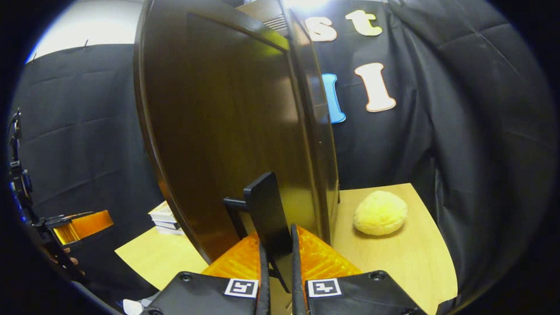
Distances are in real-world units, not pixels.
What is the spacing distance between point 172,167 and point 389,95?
1.112 metres

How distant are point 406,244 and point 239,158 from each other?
0.531m

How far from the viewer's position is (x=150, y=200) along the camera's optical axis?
124.6 cm

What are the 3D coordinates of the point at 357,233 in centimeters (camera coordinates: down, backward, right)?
(28.2, -52.0, 25.0)

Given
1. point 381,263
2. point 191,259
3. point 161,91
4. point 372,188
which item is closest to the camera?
point 161,91

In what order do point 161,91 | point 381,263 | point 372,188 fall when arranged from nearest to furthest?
point 161,91 → point 381,263 → point 372,188

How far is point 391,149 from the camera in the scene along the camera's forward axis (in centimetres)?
94.3

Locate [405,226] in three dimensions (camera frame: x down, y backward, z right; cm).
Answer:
(25.6, -46.3, 40.3)

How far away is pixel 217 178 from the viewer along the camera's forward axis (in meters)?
0.148

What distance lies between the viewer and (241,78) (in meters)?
0.175

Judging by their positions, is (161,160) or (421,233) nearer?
(161,160)

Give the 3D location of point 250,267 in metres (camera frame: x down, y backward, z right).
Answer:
(0.072, -0.088, -0.017)

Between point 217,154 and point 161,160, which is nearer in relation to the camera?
point 161,160

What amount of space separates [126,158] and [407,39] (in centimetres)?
219.3

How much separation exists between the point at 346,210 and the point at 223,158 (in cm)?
66.0

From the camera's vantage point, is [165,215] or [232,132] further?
[165,215]

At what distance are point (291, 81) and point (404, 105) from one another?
36.23 inches

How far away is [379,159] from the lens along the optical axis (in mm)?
972

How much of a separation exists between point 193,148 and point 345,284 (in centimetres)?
13.7

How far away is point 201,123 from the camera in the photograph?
0.135 metres

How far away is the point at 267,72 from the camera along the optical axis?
0.740ft

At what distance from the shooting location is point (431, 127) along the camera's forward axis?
2.341 ft

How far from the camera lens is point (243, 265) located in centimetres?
9.0
